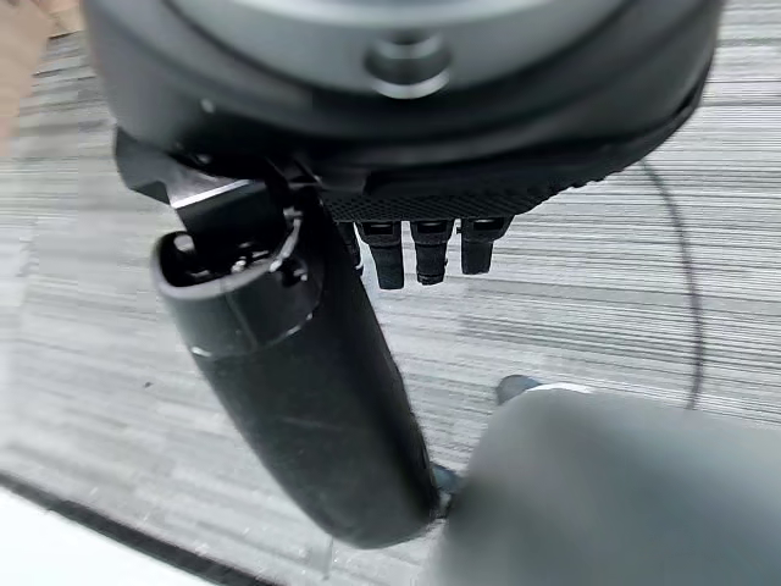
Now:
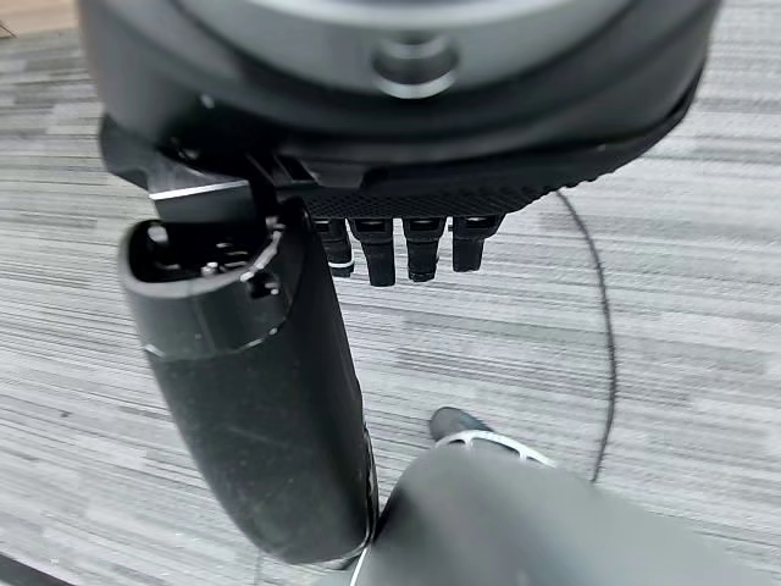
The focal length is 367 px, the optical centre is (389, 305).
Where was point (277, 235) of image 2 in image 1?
on the gripper
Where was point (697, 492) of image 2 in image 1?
out of view
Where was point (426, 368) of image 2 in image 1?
[490, 335]
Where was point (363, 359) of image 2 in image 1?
[423, 328]
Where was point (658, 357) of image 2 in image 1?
[748, 317]
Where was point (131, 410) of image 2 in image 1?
hidden
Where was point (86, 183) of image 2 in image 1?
hidden
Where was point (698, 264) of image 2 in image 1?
out of view
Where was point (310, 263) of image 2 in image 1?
on the gripper
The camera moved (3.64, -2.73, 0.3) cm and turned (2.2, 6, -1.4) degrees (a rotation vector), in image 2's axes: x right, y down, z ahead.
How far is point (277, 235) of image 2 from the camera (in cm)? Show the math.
In image 1: it moves with the camera, so can't triangulate
Depth ≈ 5.4 cm
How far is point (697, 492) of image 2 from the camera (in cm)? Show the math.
In image 1: out of view, so can't triangulate
Depth ≈ 50.6 cm
